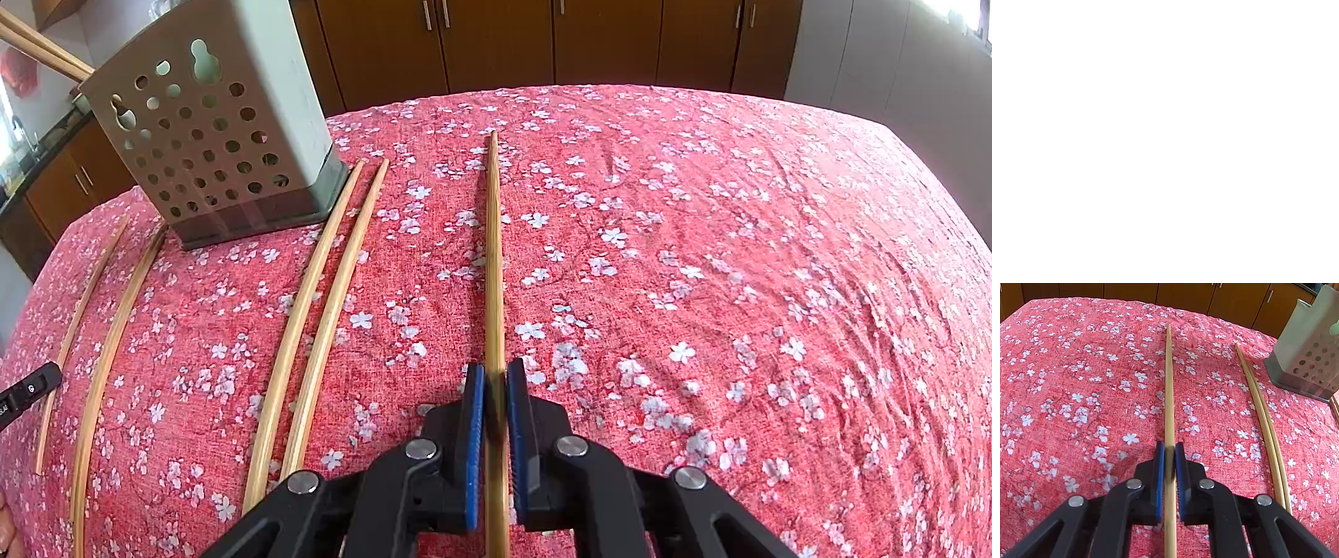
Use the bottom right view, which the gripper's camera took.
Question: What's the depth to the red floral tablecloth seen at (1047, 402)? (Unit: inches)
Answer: It's roughly 5.3 inches from the lens.

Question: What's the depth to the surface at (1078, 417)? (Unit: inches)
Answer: It's roughly 5.3 inches from the lens.

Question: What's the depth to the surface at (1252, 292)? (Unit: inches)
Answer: It's roughly 38.5 inches from the lens.

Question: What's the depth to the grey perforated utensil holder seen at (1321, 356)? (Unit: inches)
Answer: It's roughly 6.2 inches from the lens.

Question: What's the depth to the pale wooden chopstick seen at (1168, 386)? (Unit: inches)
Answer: It's roughly 6.5 inches from the lens.

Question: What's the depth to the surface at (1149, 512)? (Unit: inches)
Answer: It's roughly 2.5 inches from the lens.

